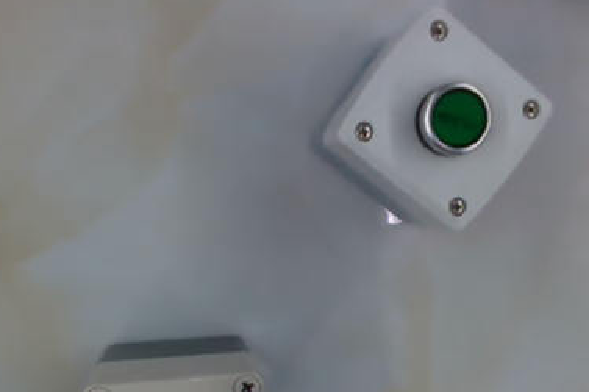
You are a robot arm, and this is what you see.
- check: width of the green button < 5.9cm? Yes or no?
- yes
